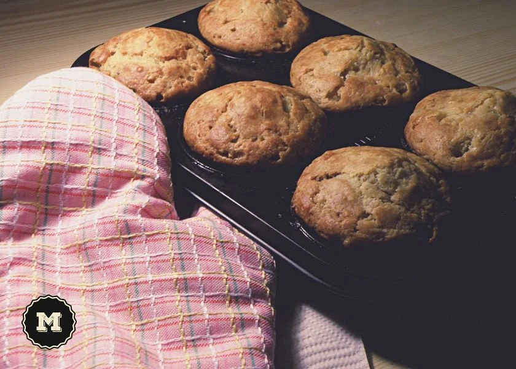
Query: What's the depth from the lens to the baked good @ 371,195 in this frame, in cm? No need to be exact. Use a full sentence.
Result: The baked good @ 371,195 appears at a camera distance of 44 centimeters.
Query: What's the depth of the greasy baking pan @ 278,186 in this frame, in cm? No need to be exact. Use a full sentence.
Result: The greasy baking pan @ 278,186 appears at a camera distance of 47 centimeters.
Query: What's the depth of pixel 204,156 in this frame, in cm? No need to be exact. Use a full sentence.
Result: Pixel 204,156 appears at a camera distance of 48 centimeters.
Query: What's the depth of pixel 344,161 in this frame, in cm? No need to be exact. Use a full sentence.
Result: Pixel 344,161 appears at a camera distance of 45 centimeters.
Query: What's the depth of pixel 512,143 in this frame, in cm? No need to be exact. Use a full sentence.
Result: Pixel 512,143 appears at a camera distance of 48 centimeters.
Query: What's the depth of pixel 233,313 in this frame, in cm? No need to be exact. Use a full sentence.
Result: Pixel 233,313 appears at a camera distance of 40 centimeters.
